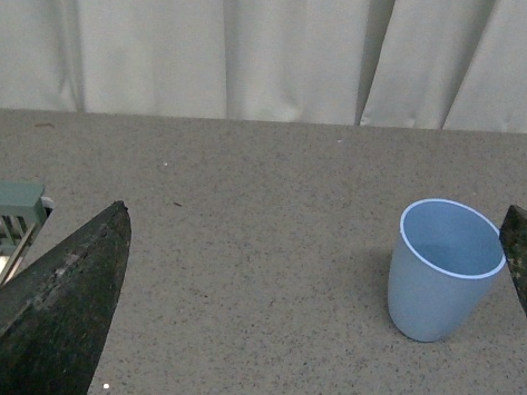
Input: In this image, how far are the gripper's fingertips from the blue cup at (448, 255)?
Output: approximately 33.2cm
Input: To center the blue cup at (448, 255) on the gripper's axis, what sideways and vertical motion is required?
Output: right 14.7cm and down 21.5cm
